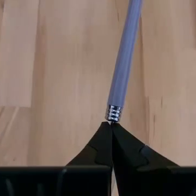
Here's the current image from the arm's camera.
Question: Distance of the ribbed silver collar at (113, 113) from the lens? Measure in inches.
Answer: The ribbed silver collar at (113, 113) sits about 4.1 in away.

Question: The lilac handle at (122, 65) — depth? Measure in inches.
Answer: It's 4.3 in away.

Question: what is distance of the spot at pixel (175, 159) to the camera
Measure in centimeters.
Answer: Its depth is about 20.8 cm.

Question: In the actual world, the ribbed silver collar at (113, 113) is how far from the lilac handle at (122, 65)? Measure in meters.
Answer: It comes to 0.030 m.

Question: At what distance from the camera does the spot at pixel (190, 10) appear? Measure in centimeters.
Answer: Its depth is about 24.5 cm.

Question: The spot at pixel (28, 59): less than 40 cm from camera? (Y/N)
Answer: Y.

